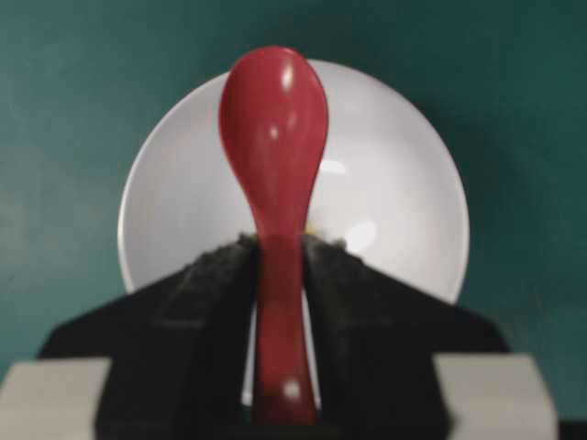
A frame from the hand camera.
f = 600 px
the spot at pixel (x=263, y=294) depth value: 6.2 inches
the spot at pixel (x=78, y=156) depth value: 13.3 inches
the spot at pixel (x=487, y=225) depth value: 12.0 inches
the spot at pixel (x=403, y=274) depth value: 11.0 inches
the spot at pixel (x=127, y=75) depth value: 13.2 inches
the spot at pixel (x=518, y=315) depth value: 11.9 inches
